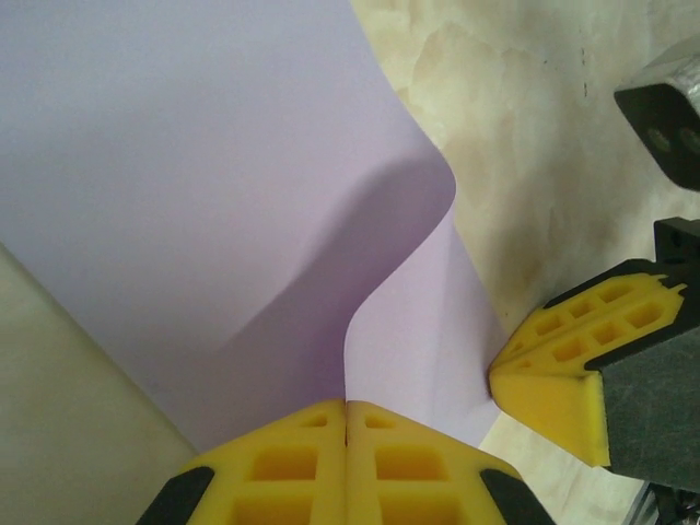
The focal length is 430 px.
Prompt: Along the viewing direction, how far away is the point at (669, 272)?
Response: 13.7 cm

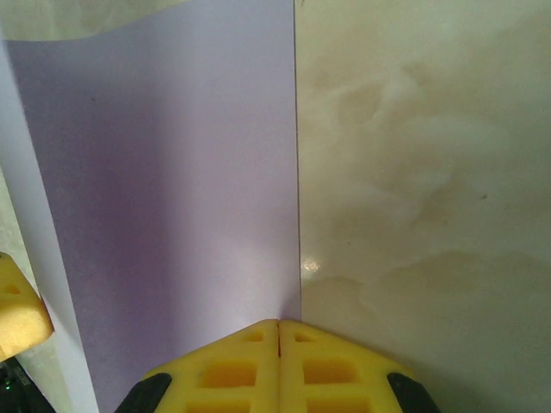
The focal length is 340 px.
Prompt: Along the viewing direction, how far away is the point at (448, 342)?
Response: 6.5 cm

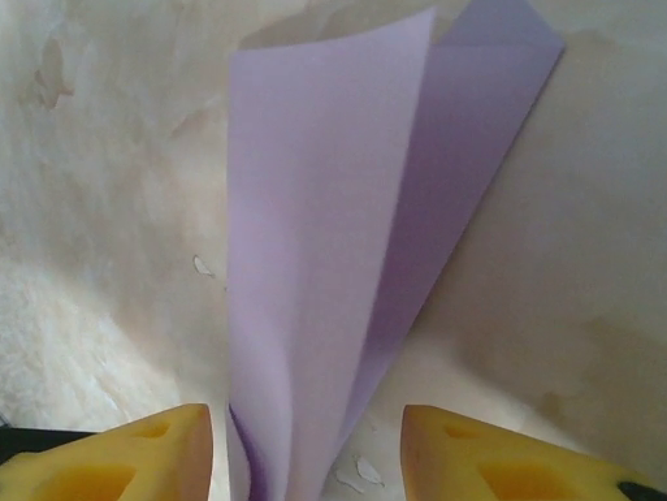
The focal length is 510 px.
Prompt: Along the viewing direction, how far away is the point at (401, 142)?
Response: 10.2 cm

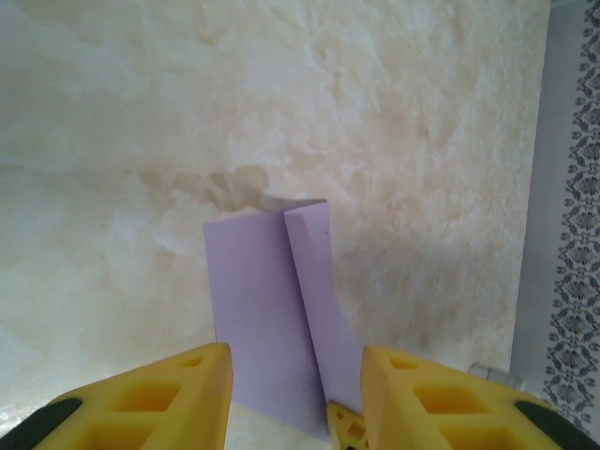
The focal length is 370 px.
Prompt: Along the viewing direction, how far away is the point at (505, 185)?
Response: 52.5 cm

